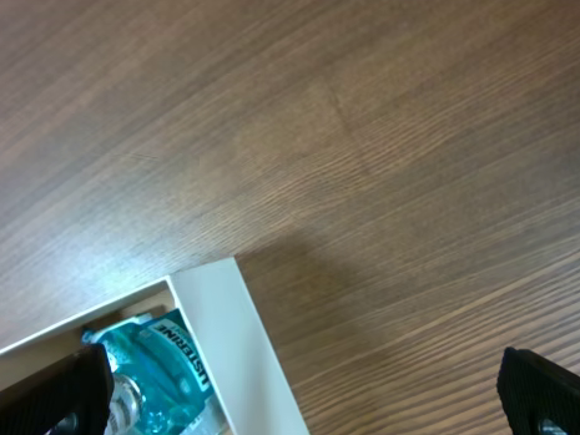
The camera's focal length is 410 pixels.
### Does the spot at <287, 271> fall at a range of less than 10 inches from the camera? Return JSON.
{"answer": false}

### Which is farther from the spot the photo was taken from, the spot seen at <157, 360> or the spot at <563, 104>? Return JSON.
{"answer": "spot at <563, 104>"}

### Which lies at the greater depth: the spot at <21, 132> or the spot at <334, 394>? Return JSON.
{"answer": "spot at <21, 132>"}

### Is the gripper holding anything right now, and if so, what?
No, its two black fingers are wide apart and don't appear to be gripping anything.

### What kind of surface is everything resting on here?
A brown wood-grain surface

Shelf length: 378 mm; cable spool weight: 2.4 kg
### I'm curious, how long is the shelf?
378 mm

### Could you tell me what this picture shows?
It looks down past two black gripper fingers at a brown wood-grain surface, with a white open box at the lower left holding teal Listerine packaging.

